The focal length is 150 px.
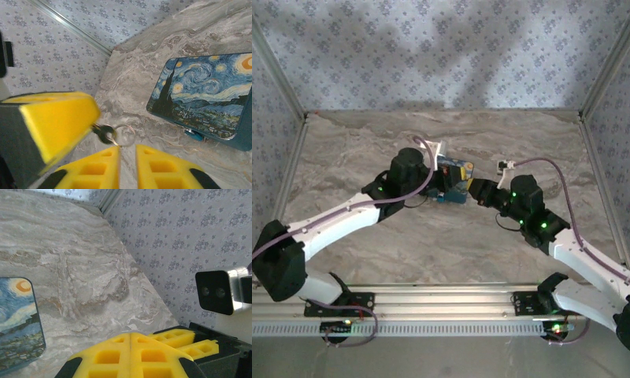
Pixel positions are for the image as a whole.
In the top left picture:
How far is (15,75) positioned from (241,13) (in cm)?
77.0

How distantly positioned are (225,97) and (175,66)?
4.93 inches

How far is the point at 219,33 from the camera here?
358mm

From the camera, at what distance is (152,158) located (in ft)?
0.241

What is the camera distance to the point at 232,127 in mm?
189

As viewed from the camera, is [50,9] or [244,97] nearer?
[244,97]

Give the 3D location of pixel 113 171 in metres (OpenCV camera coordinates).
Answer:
(-0.005, 0.032, 0.063)

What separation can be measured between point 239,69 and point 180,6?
40.6cm

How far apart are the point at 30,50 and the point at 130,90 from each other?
0.481 m

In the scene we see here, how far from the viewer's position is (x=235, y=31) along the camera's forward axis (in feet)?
1.077

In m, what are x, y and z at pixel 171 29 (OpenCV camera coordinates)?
(0.150, -0.214, 0.509)

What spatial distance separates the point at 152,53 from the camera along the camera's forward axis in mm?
539

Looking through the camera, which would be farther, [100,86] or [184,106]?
[100,86]

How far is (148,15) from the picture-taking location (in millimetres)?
591

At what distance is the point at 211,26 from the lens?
1.267ft

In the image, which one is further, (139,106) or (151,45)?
(151,45)

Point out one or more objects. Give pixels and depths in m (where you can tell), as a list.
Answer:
- box (204, 96): 0.235 m
- key (102, 133)
- thin bright wire ring (125, 135)

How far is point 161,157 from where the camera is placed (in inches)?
2.94
